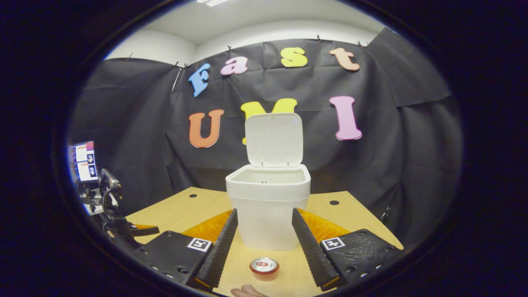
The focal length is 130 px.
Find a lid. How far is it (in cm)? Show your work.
Pixel: (274, 129)
Edges: (246, 141), (302, 138)
Size in pixels = √((302 - 246)² + (141 - 138)²) = 56 px
True size ≈ 19.6 cm
Distance from the camera = focal length · true size / size in pixels = 130 · 19.6 / 56 = 45.5 cm
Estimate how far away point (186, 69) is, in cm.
89.6
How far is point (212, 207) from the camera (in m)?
0.612
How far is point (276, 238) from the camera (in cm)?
29.1
